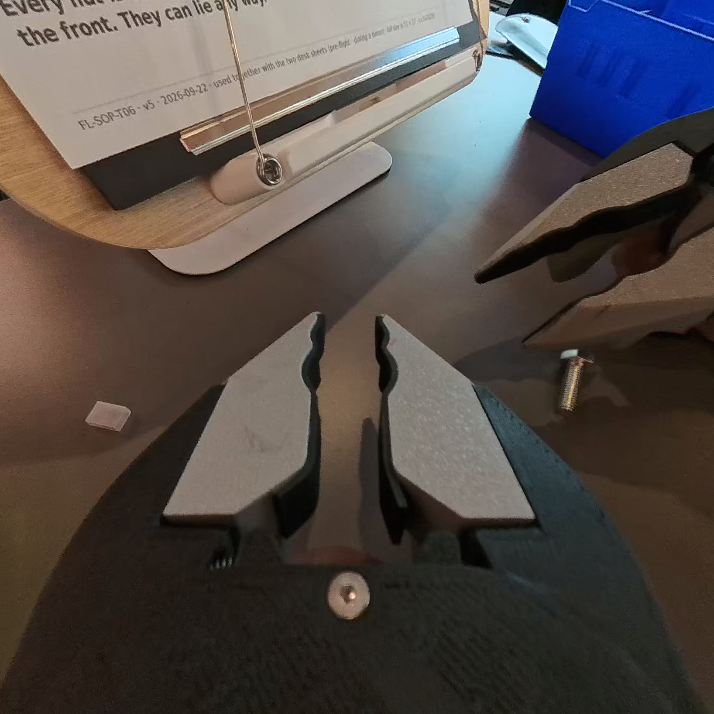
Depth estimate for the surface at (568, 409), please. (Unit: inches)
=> Approximately 7.7 in
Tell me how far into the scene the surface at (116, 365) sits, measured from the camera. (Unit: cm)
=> Approximately 18.9 cm
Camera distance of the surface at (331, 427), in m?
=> Approximately 0.182 m
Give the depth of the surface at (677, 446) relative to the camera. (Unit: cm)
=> Approximately 19.5 cm
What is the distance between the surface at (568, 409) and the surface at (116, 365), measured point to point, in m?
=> Approximately 0.247 m
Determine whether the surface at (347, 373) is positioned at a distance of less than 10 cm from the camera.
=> No
